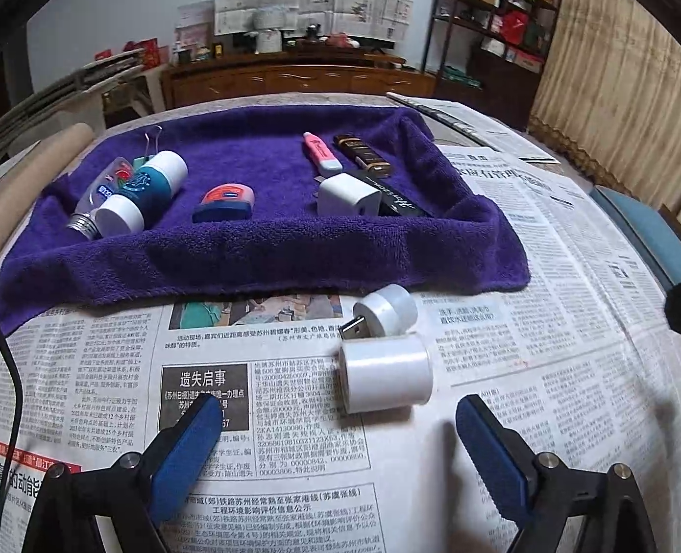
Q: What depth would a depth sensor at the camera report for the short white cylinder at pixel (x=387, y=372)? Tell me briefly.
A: 9.8 centimeters from the camera.
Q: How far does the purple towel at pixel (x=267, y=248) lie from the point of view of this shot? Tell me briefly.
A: Roughly 13.2 centimeters.
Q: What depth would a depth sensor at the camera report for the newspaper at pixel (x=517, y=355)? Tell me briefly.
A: Around 13.5 centimeters.
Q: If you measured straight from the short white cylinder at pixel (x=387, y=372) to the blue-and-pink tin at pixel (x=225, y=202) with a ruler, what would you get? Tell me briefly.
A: Close to 12.9 centimeters.
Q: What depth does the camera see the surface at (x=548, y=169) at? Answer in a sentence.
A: That's 35.6 centimeters.
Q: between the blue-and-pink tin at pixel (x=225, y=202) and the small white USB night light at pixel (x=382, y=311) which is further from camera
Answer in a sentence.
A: I think the blue-and-pink tin.
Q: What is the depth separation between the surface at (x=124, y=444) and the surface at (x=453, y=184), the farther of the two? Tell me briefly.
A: About 9.6 centimeters.
